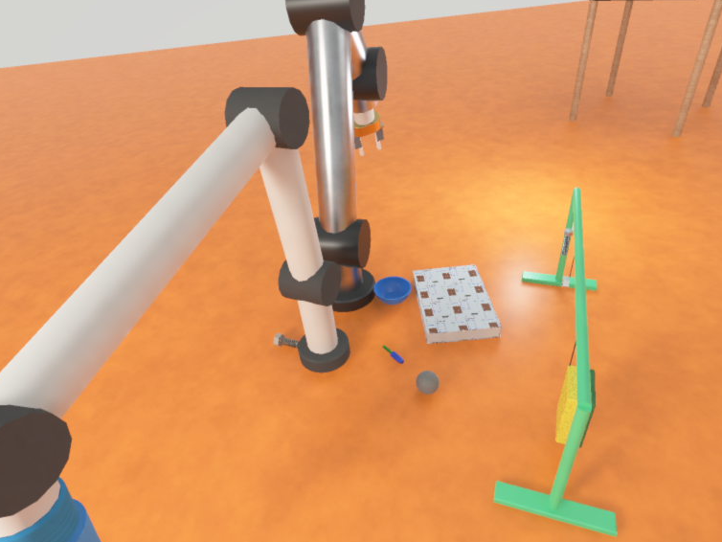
(1) Please determine how far apart the ball near 427,382 and the point at 701,88 are.
[A] 103.7 cm
[B] 215.2 cm
Solution: B
(2) From where the camera stands, is the ball near 427,382 or the bowl near 393,289 closer?
[A] the bowl
[B] the ball
Solution: B
(3) what is distance of the book near 455,304 to the camera
[A] 98.2 cm
[B] 189.9 cm
[C] 367.5 cm
Solution: A
